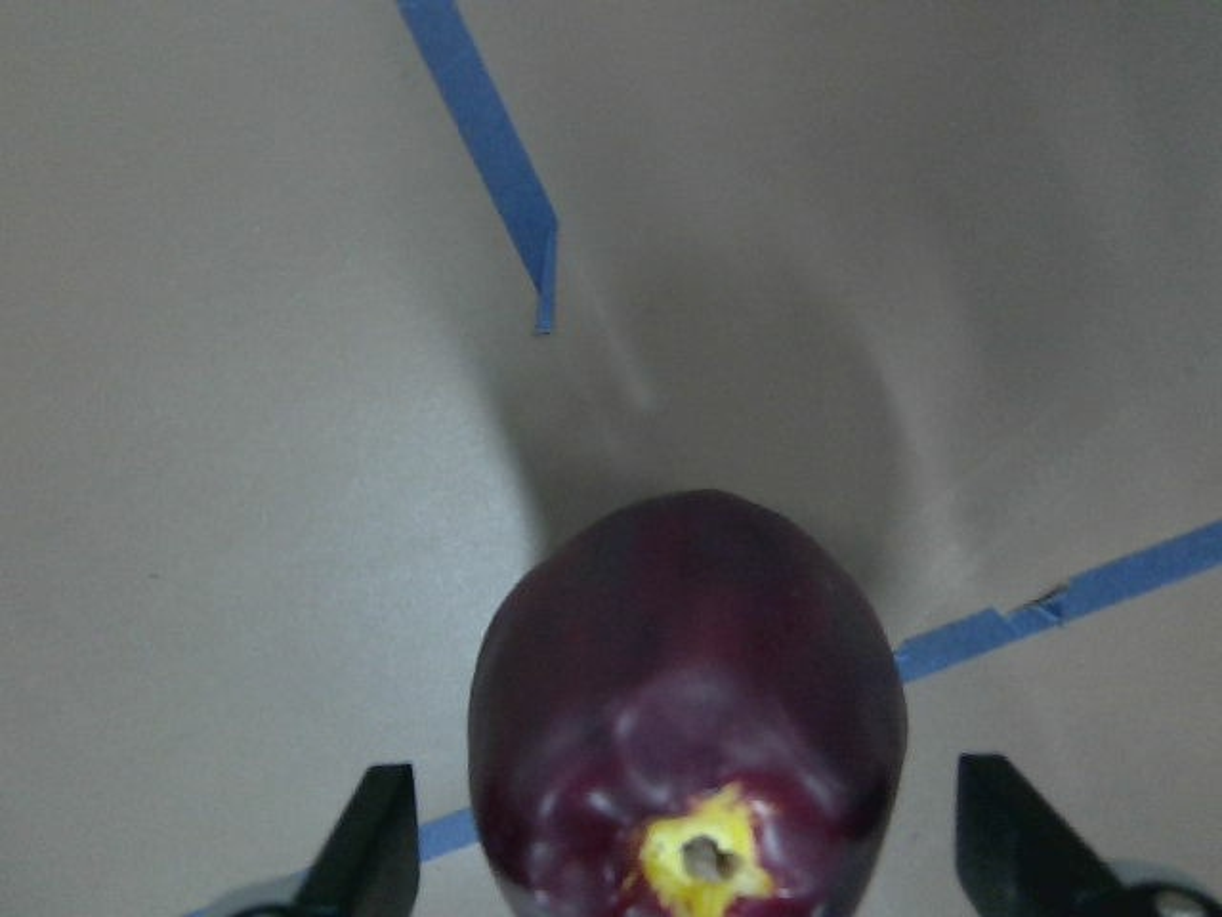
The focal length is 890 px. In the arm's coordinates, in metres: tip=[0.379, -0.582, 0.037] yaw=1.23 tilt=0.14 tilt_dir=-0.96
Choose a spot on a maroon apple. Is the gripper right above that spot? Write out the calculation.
Maroon apple: at (690, 721)
Spot straight below the gripper: (682, 671)
Error right in the picture ~ 0.001 m
Error up in the picture ~ 0.029 m (measured in the arm's xy plane; from this camera angle, the point appears below the landing spot)
Picture right, in the arm's axes = (cos(yaw), sin(yaw)) = (cos(1.23), sin(1.23)) = (0.334, 0.942)
Picture up, in the arm's axes = (-sin(yaw), cos(yaw)) = (-0.942, 0.334)
Move = error right * picture right + error up * picture up = 0.001 * (0.334, 0.942) + 0.029 * (-0.942, 0.334) = (-0.027, 0.011) m
Goal = tip + move = (0.379, -0.582) + (-0.027, 0.011) = (0.352, -0.571) m
Length of the move = sqrt((-0.027)**2 + 0.011**2) = 0.029 m
Lined up (within 0.02 m)? 0.029 >= 0.02, so no
